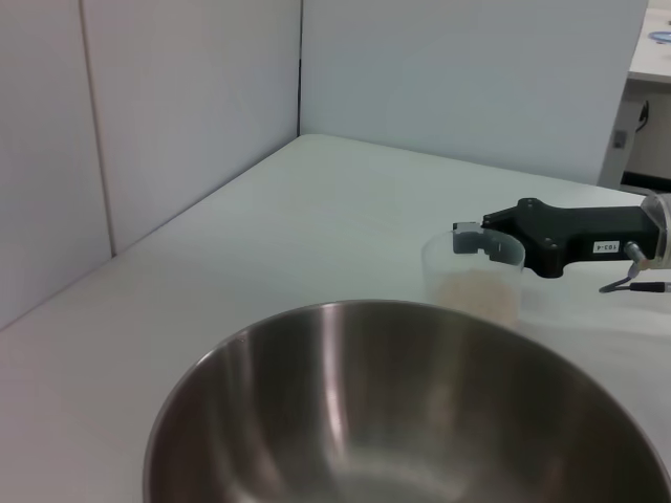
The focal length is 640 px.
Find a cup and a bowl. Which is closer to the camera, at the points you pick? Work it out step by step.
Cup: at (474, 281), depth: about 46.7 cm
Bowl: at (398, 420), depth: about 39.0 cm
Comparison: 39.0 < 46.7
Closer: bowl
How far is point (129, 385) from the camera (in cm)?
43.4
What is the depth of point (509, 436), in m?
0.366
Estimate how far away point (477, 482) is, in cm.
36.7
